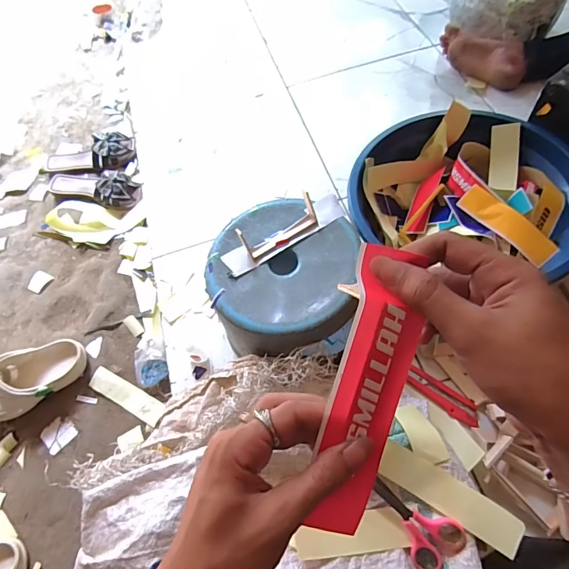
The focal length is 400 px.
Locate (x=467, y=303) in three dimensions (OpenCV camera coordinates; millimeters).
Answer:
(97, 10, 213)

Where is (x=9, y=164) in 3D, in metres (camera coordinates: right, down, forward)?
(-0.762, -0.334, 1.121)

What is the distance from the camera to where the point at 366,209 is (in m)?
0.659

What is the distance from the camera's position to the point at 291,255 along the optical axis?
1.885ft

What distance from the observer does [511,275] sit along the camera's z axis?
214mm

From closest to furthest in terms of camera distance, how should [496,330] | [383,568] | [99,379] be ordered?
[496,330], [383,568], [99,379]

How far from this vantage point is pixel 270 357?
0.539 m

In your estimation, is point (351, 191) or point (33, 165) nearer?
point (351, 191)

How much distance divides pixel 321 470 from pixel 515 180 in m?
0.640

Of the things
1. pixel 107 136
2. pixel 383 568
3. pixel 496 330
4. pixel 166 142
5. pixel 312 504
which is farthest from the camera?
pixel 107 136

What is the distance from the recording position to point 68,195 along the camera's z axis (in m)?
1.021

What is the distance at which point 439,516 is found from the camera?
479 millimetres

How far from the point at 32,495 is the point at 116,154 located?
0.797m

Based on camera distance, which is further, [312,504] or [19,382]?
[19,382]

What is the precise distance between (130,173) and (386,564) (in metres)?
1.008

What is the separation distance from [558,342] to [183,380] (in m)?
0.588

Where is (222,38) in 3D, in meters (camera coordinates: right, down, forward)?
(-0.173, -0.686, 1.125)

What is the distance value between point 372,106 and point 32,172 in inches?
35.89

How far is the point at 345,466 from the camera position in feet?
0.774

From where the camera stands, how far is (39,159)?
3.647ft

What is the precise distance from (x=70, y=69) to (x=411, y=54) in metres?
1.030

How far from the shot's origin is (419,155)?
72.9cm

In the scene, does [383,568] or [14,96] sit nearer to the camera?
[383,568]
